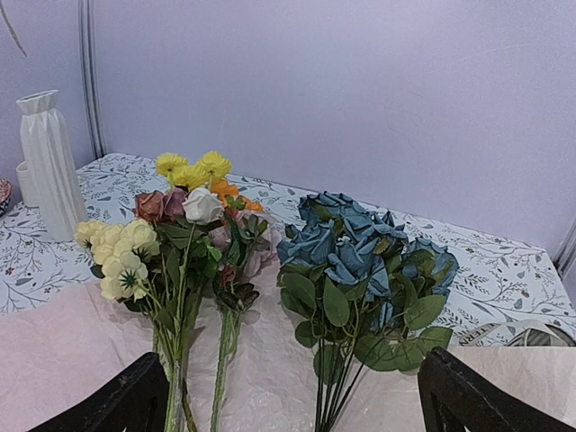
Operator: distance left right from fingers to the yellow bloom at (193, 175)?
Robot: 14.5cm to the left
Operator: Report the distance the paper at (65, 346) lies ahead of the fingertips along the gripper's heading.
Robot: 10.8cm
Operator: lateral offset of the yellow flower at (168, 161) from the gripper fingers?
Robot: 18.4cm to the left
